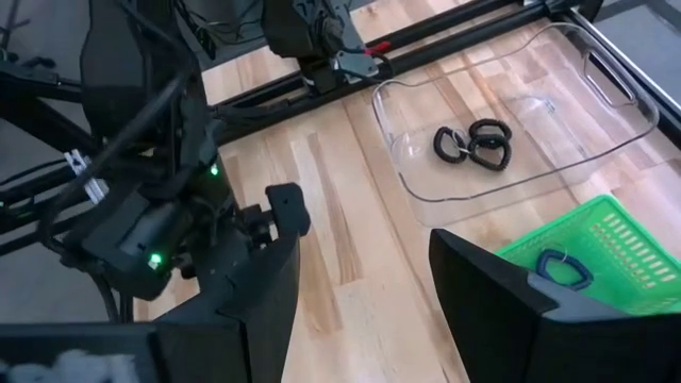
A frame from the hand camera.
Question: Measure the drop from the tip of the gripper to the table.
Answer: About 32.2 centimetres

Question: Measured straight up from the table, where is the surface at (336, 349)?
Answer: About 0.0 centimetres

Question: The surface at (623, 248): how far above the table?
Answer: About 2.5 centimetres

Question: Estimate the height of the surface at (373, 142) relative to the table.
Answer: About 0.0 centimetres

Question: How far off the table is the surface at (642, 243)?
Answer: About 4.8 centimetres

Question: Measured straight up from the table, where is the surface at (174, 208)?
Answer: About 22.5 centimetres

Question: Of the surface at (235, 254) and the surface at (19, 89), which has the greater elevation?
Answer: The surface at (19, 89)

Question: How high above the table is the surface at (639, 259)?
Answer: About 3.2 centimetres

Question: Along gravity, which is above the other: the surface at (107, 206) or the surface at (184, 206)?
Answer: The surface at (107, 206)

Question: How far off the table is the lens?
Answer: About 42.8 centimetres

